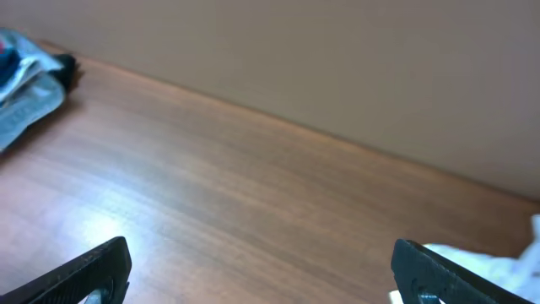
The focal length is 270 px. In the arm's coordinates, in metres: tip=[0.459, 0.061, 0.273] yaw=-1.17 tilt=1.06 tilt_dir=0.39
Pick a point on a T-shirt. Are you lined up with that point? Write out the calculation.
T-shirt: at (515, 262)
Spot straight below the gripper: below the image
Error right in the image ≈ 0.332 m
Error up in the image ≈ 0.069 m
Image right, in the arm's axes = (cos(yaw), sin(yaw)) = (cos(-1.17), sin(-1.17)) = (0.390, -0.921)
Image up, in the arm's axes = (-sin(yaw), cos(yaw)) = (0.921, 0.390)
Move = error right × image right + error up × image up = 0.332 × (0.390, -0.921) + 0.069 × (0.921, 0.390) = (0.193, -0.279) m
Goal = tip + move = (0.459, 0.061) + (0.193, -0.279) = (0.652, -0.218) m
Distance to move = √(0.193² + (-0.279)²) = 0.339 m
Lined up (within 0.02 m)? 0.339 ≥ 0.02, so no
